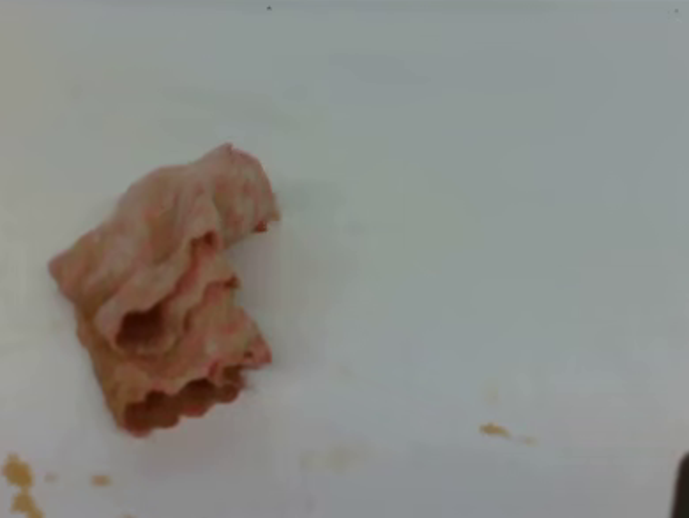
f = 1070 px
If I'm looking through this camera, how far away is point (x=583, y=168) (inches)?
=> Around 18.4in.
I want to know how far point (x=375, y=190) is from the camera. Use inches.
=> Around 17.8in.
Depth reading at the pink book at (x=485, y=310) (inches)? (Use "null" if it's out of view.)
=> null
